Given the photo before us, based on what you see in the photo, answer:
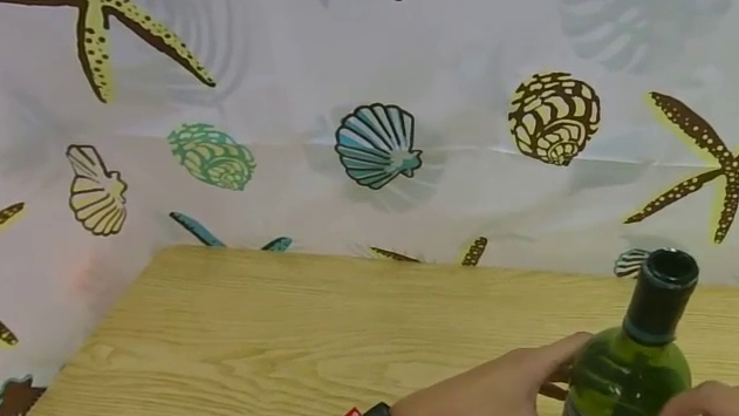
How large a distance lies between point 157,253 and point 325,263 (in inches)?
7.88

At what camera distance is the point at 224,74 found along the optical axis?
23.18 inches

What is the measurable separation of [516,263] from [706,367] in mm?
239

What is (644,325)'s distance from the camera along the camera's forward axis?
28.9cm

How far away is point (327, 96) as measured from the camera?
0.575 meters

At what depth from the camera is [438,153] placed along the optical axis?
22.96 inches

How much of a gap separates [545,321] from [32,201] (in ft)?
1.625

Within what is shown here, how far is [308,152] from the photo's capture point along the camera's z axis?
2.040 ft

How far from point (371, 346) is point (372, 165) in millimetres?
206

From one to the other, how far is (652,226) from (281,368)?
1.341ft

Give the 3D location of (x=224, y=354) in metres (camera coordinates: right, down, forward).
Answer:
(-0.144, 0.167, 0.632)

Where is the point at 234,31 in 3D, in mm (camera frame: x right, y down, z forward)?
(-110, -166, 559)

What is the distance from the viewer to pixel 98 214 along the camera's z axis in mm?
671

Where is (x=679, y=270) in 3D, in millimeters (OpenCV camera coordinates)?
(153, 34, 267)

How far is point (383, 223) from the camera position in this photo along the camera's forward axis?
0.669 metres

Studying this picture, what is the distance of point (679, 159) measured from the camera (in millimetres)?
501

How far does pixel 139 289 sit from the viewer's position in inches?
28.55
